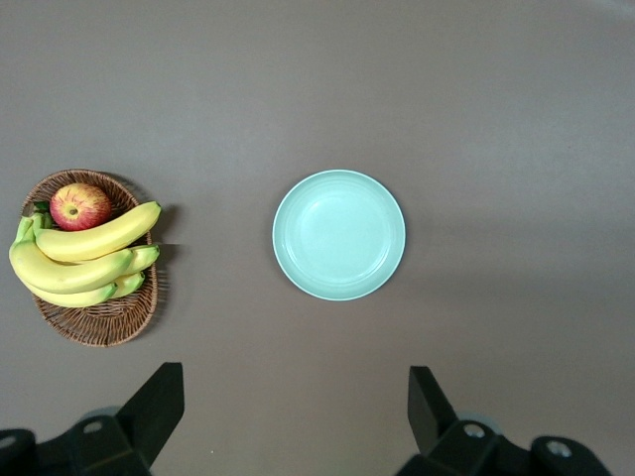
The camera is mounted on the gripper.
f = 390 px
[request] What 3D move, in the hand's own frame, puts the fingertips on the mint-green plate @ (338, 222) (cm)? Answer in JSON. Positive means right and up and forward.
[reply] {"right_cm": 3.8, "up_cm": 5.5, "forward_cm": 43.6}
